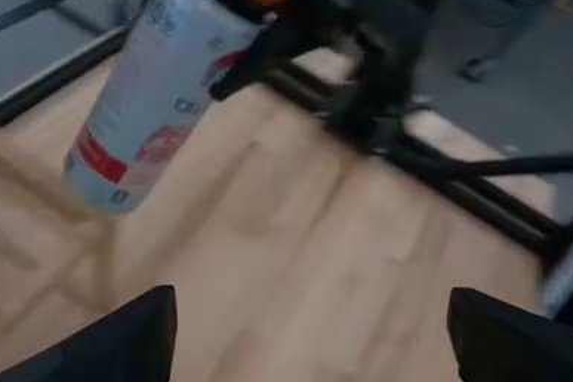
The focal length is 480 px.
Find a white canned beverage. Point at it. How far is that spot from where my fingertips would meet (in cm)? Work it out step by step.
Where the fingertips would meet: at (321, 313), depth: about 11.0 cm
White canned beverage: at (190, 37), depth: about 24.1 cm
Ahead = object depth - fingertip depth = 24.1 - 11.0 = 13.1 cm
Right of the fingertips: about -5.4 cm
Down from the fingertips: about -11.6 cm
Total distance = sqrt(ahead^2 + right^2 + down^2) = sqrt(13.1^2 + (-5.4)^2 + (-11.6)^2) = 18.3 cm
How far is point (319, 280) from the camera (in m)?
0.611
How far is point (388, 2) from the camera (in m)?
0.231
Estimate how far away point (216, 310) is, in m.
0.547
